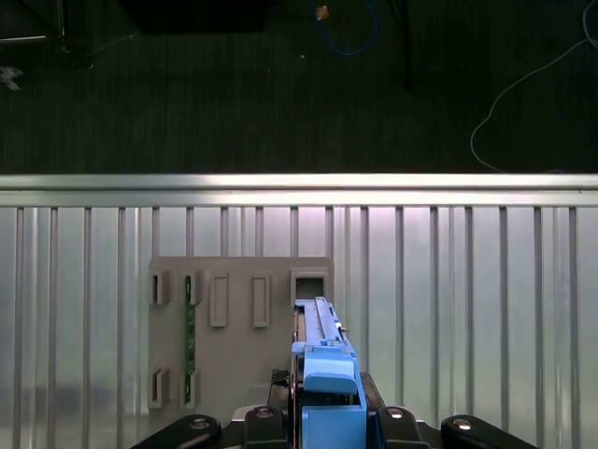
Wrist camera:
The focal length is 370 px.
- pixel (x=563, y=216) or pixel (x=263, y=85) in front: pixel (x=563, y=216)
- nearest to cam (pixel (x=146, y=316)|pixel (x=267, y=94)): pixel (x=146, y=316)
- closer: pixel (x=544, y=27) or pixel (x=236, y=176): pixel (x=236, y=176)
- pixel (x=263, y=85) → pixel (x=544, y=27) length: 98 cm
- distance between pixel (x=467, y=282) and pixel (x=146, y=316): 37 cm
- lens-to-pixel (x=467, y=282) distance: 42 cm
